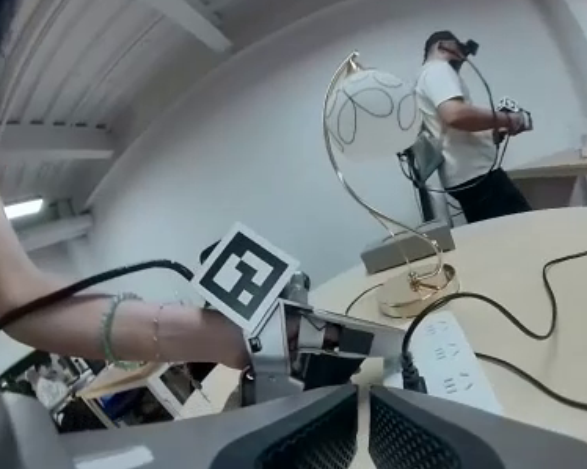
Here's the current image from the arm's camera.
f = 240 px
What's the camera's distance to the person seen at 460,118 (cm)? 74 cm
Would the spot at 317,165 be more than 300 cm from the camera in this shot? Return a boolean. False
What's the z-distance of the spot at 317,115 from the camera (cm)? 182 cm
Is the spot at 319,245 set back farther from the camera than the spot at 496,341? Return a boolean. True
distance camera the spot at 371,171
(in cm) 173 cm
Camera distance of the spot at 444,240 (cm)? 48 cm
